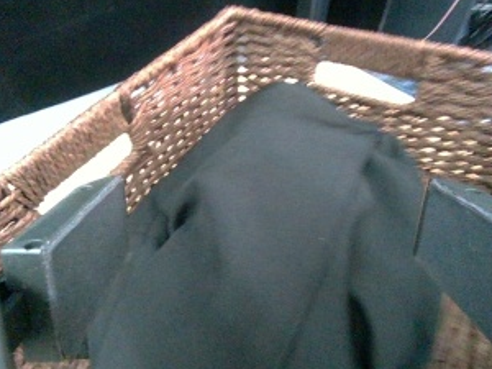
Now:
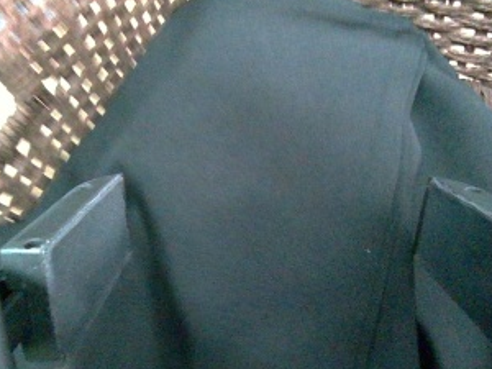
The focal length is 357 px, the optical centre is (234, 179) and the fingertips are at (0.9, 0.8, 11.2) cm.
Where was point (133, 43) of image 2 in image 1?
[201, 125]
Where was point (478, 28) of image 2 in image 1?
[442, 137]
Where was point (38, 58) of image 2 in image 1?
[150, 128]
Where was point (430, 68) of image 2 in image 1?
[375, 152]
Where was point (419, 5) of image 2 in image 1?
[398, 118]
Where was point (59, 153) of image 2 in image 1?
[146, 187]
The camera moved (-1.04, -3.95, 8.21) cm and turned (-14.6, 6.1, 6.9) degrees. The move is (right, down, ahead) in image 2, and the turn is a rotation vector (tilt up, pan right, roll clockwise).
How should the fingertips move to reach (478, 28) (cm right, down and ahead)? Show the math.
In image 1: (442, 137)
Lens distortion: small
Corrected for the turn = (442, 137) rotated by (14.6, -6.1, -6.9) degrees = (395, 21)
Shift in x = 395 - 478 = -83 px
Pixels from centre = 395 - 234 = 161 px
Depth = (focal length × move right - pixels from centre × move ahead) / shift = (357 × (-1.04) - 161 × 8.21) / (-83) = (-371.28 - 1321.81) / (-83) = -1693.09 / (-83) = 20.4 cm
Right of the camera ≈ 14.1 cm
Down from the camera ≈ -8.7 cm
Offset = (right, down, depth) - fingertips = (14.1, -8.7, 20.4) - (0.9, 0.8, 11.2) = (13.2, -9.5, 9.2) cm
Between the fingers? no
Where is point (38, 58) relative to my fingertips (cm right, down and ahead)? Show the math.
In image 1: (150, 128)
Lens distortion: small
Corrected for the turn = (150, 128) rotated by (14.6, -6.1, -6.9) degrees = (89, 41)
Shift in x = 89 - 38 = 51 px
Pixels from centre = 89 - 234 = -145 px
Depth = (focal length × move right - pixels from centre × move ahead) / shift = (357 × (-1.04) - (-145) × 8.21) / 51 = (-371.28 - (-1190.45)) / 51 = 819.17 / 51 = 16.1 cm
Right of the camera = (x - centre x) × depth / focal length = (38 - 234) × 16.1 / 357 = -8.8 cm
Down from the camera = (y - centre y) × depth / focal length = (58 - 179) × 16.1 / 357 = -5.5 cm
Offset = (right, down, depth) - fingertips = (-8.8, -5.5, 16.1) - (0.9, 0.8, 11.2) = (-9.7, -6.3, 4.9) cm
Between the fingers? no
